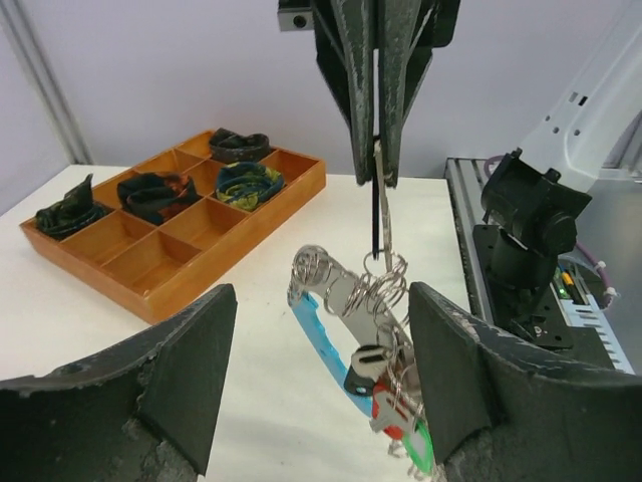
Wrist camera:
How far is the wooden tray at (152,268) laterally from where the fingertips are, in mm? Reply in plain English.
Taken left-right from the claw, the wooden tray at (152,268) is located 219 millimeters left.
Work out how far the wooden tray at (152,268) is from the camera's viewpoint. Measure in mm. Reply in plain English.
The distance between the lens and the wooden tray at (152,268) is 498 millimeters.
